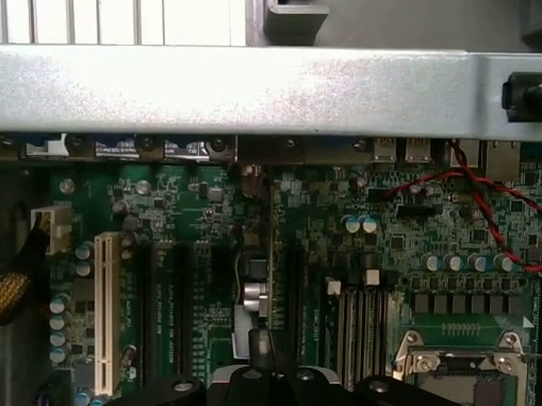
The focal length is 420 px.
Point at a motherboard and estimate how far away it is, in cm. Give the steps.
Pixel: (397, 286)
Edge pixels: (51, 279), (540, 295)
Span in pixels = sqrt((540 - 51)^2 + (295 - 279)^2) = 489 px
True span: about 27.4 cm
Distance from the camera = focal length * true span / span in pixels = 420 * 27.4 / 489 = 23.5 cm
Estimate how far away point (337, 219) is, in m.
0.23
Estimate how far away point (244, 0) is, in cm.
24.0
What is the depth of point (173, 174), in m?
0.23
